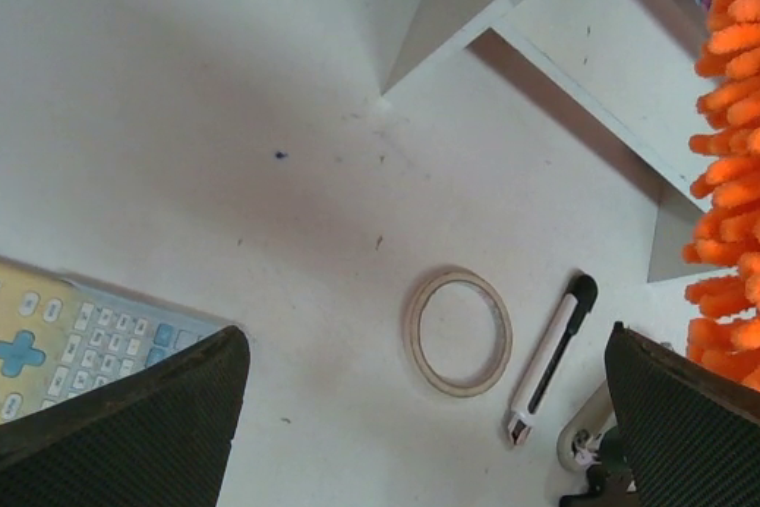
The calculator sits 0.222 metres from the gripper's fingertips.
